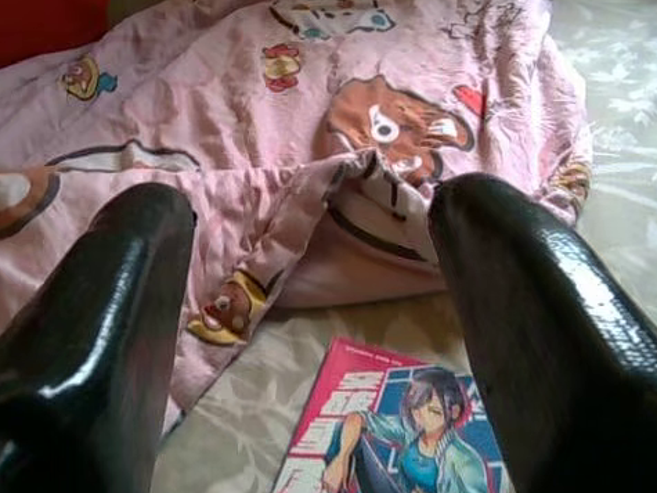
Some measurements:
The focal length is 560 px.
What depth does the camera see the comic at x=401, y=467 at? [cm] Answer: about 40.3 centimeters
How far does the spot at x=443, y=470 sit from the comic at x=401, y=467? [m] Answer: about 0.029 meters
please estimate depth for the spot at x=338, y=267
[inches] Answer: about 19.7 inches
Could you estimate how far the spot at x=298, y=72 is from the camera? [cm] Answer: about 77.7 centimeters
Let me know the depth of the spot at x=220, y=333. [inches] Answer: about 17.8 inches
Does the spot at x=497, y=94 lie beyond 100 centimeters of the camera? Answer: nope
